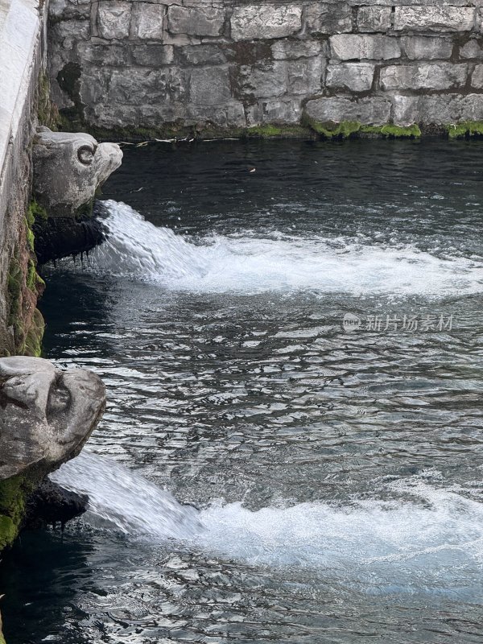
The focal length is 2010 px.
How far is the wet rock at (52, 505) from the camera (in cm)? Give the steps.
Opposite edges: (26, 503), (88, 503)
True span ≈ 24.3 cm
Span in pixels = 88 − 26 = 62 px
Depth = focal length × true span / span in pixels = 2010 × 24.3 / 62 = 787.8 cm
